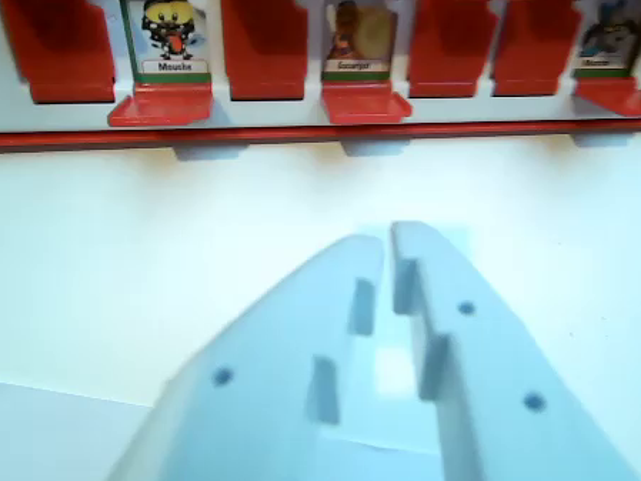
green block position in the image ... Not found.
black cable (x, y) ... Not found.
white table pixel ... (44, 274)
